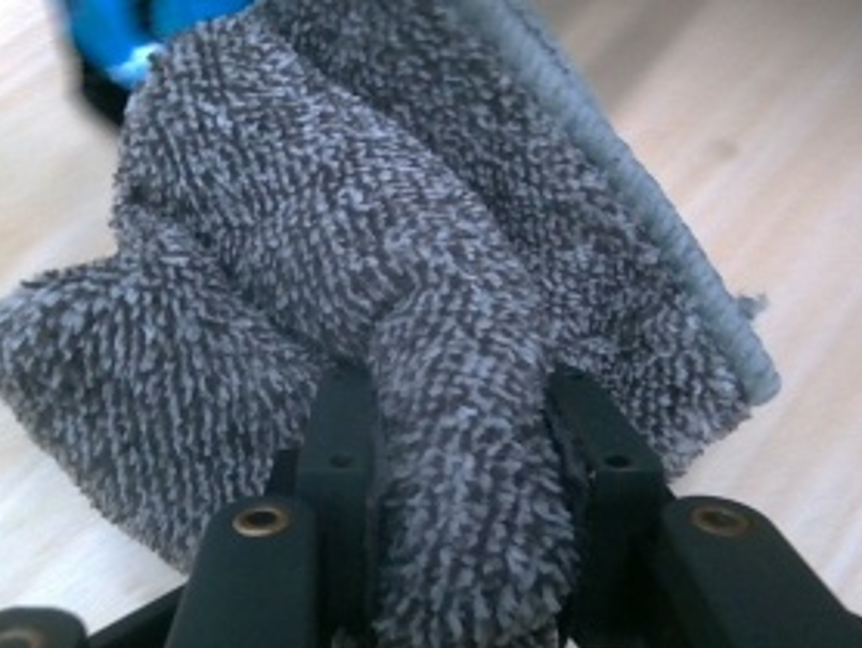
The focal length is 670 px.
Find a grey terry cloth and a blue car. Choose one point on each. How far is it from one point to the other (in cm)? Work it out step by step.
Grey terry cloth: at (413, 280), depth ≈ 8.9 cm
Blue car: at (116, 35), depth ≈ 10.4 cm
Gap in the image plane ≈ 6.1 cm
Depth gap = 10.4 - 8.9 = 1.5 cm
Total distance = sqrt(gap in the image plane^2 + depth gap^2) = sqrt(6.1^2 + 1.5^2) = 6.3 cm
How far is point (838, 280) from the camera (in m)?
0.144
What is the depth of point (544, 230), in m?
0.098
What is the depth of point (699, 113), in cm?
15.2
